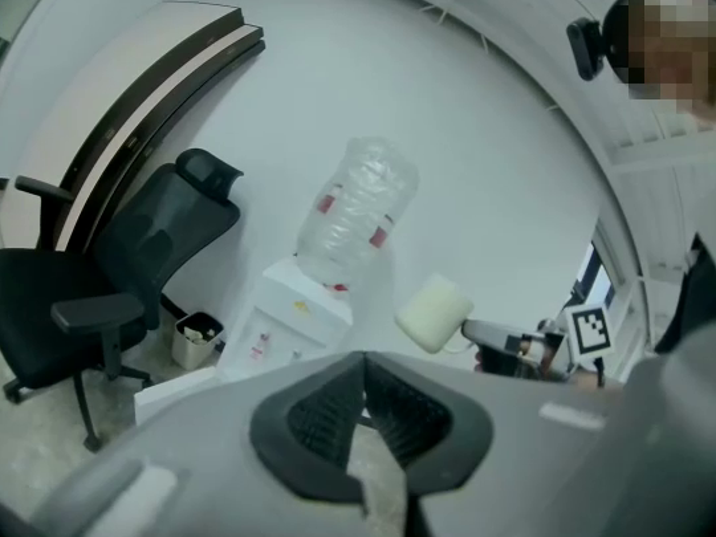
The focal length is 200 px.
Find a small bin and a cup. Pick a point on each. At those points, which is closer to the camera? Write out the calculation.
Small bin: pixel (198, 337), depth ≈ 82.4 cm
Cup: pixel (434, 312), depth ≈ 24.6 cm
Compare the depths: 24.6 < 82.4
Closer to the camera: cup
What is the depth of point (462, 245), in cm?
101.0
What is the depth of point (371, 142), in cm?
54.2
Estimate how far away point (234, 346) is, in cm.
53.3
